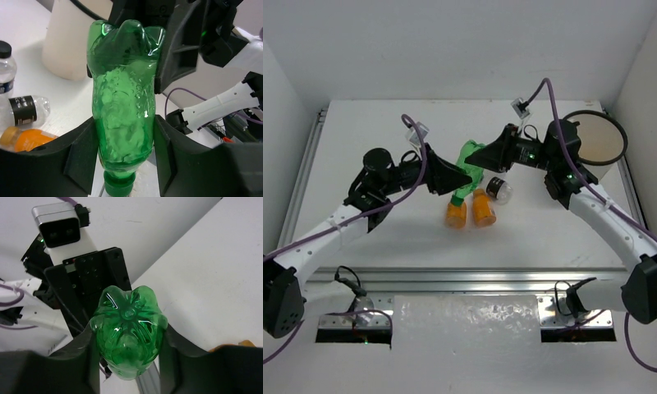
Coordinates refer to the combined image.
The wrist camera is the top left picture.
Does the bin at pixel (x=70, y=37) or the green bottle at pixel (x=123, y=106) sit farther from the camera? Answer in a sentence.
The bin is more distant.
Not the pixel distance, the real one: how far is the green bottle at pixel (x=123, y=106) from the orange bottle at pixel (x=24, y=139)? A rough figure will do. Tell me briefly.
Straight line: 30 cm.
